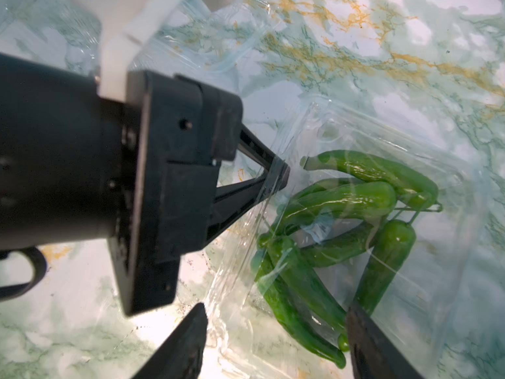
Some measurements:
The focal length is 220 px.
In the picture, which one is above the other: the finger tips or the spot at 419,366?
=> the finger tips
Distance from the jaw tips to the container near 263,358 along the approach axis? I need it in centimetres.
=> 4.2
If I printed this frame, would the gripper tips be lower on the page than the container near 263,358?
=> no
